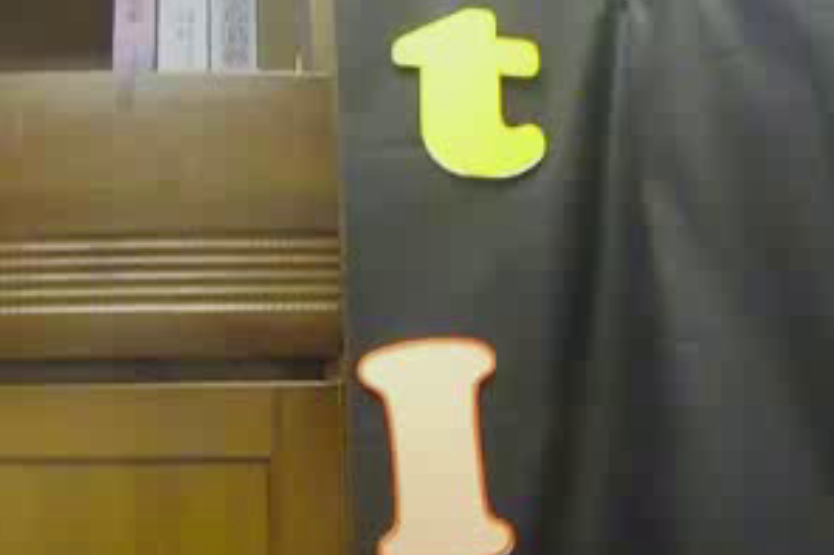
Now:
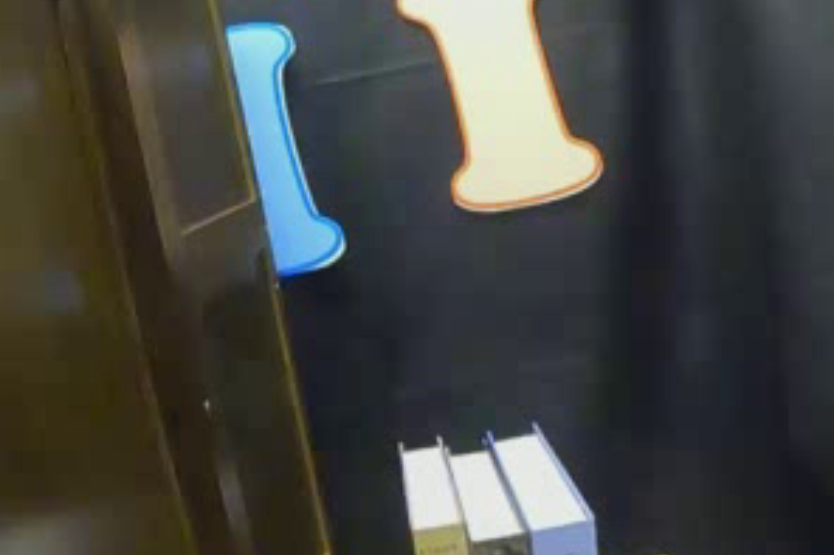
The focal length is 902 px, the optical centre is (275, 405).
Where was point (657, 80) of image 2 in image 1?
[570, 466]
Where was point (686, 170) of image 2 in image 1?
[584, 552]
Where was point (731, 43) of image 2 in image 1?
[644, 436]
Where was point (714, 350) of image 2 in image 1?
out of view
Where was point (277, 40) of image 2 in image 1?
hidden
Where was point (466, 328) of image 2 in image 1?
out of view
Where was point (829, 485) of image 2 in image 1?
out of view
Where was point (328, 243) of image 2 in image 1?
out of view
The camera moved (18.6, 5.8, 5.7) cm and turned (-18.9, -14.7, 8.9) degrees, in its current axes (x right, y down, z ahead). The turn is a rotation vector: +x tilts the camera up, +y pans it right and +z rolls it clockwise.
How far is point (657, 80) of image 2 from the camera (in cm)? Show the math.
Same point in image 1: (570, 466)
Lens distortion: too large to triangulate
Depth by eye ≈ 83.0 cm
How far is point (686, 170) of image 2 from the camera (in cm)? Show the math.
Same point in image 1: (584, 552)
Lens distortion: too large to triangulate
Depth by eye ≈ 84.2 cm
